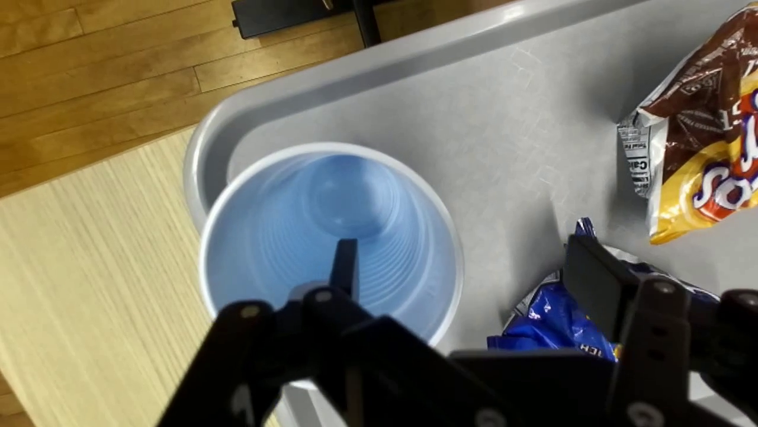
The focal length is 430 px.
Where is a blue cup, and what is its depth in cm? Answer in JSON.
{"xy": [327, 191], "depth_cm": 26.1}
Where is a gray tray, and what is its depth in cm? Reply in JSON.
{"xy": [490, 98], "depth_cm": 25.5}
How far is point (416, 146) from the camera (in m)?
0.260
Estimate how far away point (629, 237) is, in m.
0.274
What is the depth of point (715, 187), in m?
0.239
